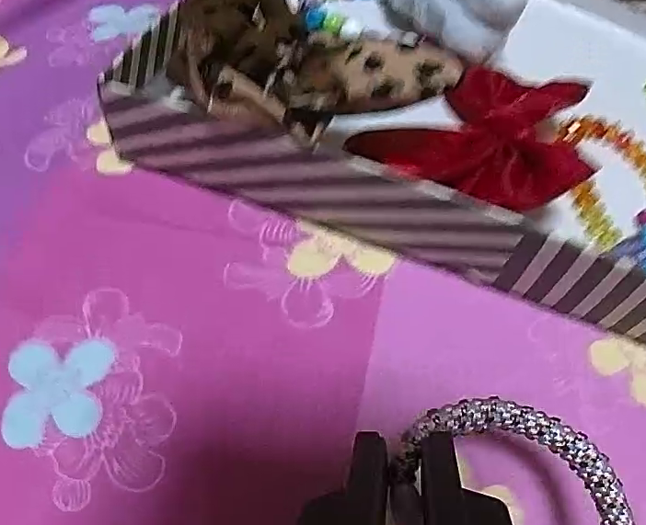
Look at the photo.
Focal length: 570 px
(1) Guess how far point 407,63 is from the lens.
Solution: 6.4 inches.
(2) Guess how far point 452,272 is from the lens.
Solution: 7.3 inches.
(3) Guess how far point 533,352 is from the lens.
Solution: 6.8 inches.
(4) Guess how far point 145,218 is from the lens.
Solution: 7.5 inches.
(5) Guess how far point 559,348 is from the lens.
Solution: 6.8 inches.
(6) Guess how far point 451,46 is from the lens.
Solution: 9.0 inches.
